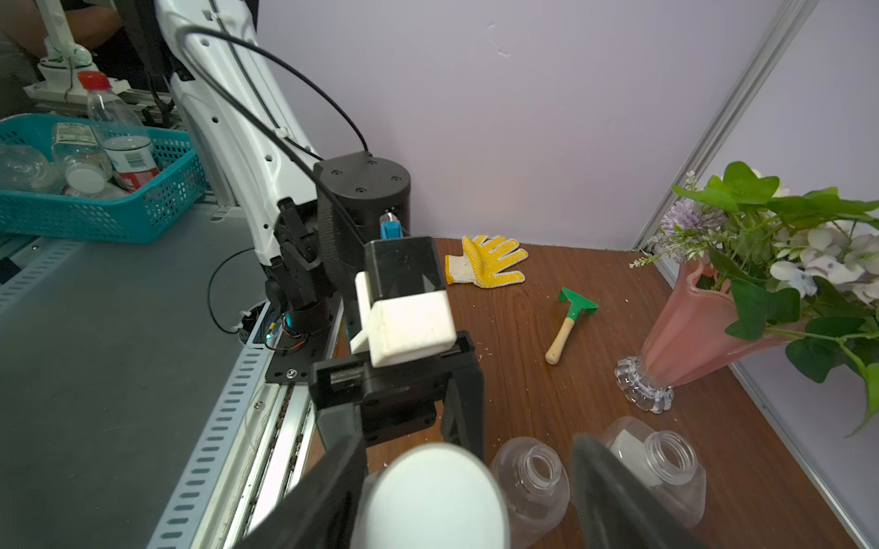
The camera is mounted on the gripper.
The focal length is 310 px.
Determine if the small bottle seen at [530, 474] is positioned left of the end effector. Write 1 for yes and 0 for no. 0
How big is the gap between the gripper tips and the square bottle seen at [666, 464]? 29.4 centimeters
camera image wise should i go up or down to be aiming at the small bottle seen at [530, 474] down
